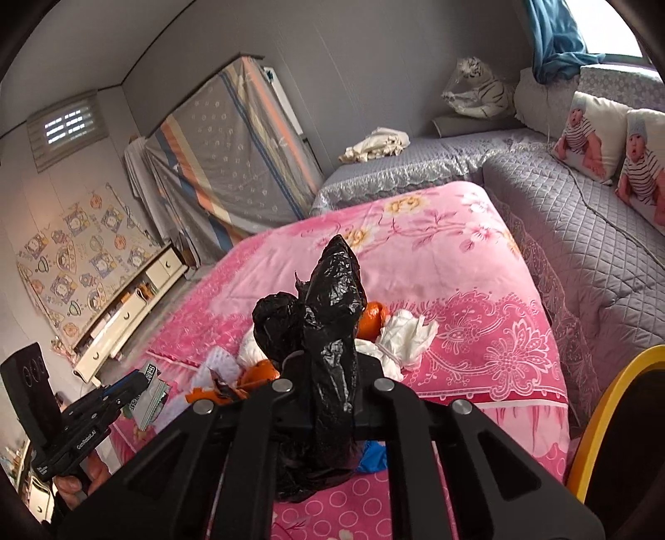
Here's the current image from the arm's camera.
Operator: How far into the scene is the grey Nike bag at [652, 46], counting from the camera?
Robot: Not found.
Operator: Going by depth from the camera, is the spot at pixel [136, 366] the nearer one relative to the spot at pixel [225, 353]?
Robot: No.
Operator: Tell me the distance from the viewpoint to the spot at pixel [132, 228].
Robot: 7.6 feet.
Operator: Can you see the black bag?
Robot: Yes.
